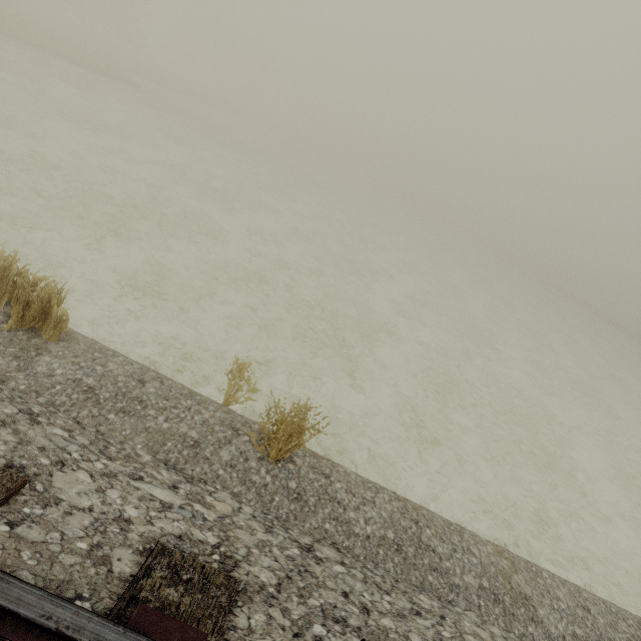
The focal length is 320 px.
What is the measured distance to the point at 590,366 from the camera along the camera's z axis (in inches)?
749

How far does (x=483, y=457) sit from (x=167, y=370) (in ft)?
20.6

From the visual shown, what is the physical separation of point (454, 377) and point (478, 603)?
6.92 metres

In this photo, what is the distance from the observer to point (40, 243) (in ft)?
18.7

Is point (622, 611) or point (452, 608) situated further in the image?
point (622, 611)

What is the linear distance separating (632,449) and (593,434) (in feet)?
6.65

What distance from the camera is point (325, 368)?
6.60 meters

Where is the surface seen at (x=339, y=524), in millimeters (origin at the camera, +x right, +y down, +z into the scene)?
(159, 1750, 2752)

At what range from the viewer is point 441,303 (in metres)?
15.2

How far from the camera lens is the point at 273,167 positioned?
74.7 ft

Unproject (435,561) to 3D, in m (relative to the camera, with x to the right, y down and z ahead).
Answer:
(1.03, 2.17, 2.89)

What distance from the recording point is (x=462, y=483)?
18.6 ft

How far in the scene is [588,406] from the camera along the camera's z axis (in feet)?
42.0

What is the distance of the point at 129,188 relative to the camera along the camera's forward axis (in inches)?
368

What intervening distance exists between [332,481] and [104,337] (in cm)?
387

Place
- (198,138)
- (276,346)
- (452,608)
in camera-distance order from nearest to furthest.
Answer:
(452,608) → (276,346) → (198,138)

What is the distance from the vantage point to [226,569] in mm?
2010

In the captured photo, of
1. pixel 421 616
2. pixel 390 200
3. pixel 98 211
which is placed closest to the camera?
pixel 421 616

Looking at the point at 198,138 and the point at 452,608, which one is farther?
the point at 198,138

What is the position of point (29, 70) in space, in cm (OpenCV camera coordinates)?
(-1240, -1065, 1366)

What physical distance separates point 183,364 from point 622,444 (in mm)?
14359

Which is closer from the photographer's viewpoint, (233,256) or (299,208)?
(233,256)
